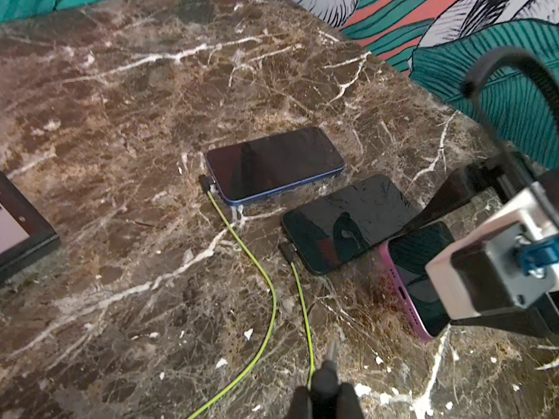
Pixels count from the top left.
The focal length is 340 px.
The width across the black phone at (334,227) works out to 7.1 centimetres.
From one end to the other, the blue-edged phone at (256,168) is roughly 14.5 centimetres.
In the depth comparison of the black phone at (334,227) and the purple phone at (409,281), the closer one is the purple phone.
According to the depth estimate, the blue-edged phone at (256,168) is 36.9 centimetres from the camera.
